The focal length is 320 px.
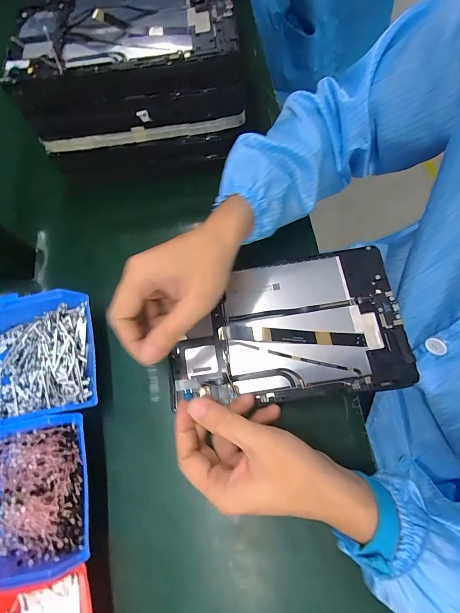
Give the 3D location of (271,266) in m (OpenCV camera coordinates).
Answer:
(0.047, -0.045, 0.358)

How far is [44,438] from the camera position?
31.9 centimetres

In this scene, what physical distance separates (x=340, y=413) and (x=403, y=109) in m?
0.291

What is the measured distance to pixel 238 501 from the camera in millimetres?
230

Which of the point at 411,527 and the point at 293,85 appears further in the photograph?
the point at 293,85

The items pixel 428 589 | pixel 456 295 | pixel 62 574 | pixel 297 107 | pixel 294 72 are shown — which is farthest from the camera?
pixel 294 72

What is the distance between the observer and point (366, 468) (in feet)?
1.012

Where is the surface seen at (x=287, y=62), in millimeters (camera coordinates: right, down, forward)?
(139, -593, 775)

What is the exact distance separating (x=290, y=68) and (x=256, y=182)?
0.701 metres

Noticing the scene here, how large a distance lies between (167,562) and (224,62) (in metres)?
0.482

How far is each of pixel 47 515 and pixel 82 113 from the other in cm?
40.1

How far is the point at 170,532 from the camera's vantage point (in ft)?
1.028

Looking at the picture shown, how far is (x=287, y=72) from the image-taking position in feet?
2.624

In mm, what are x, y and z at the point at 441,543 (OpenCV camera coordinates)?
(151, 169, 229)

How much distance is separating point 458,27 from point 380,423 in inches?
16.13

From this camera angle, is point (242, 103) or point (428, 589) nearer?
point (428, 589)

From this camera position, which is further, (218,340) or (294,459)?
(218,340)

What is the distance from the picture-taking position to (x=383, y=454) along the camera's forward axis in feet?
1.413

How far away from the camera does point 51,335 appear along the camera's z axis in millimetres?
346

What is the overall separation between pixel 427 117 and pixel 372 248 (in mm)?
126

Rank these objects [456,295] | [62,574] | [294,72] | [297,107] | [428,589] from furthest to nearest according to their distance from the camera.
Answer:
[294,72], [297,107], [456,295], [62,574], [428,589]

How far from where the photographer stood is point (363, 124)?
318mm

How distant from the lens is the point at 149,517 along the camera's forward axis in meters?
0.319
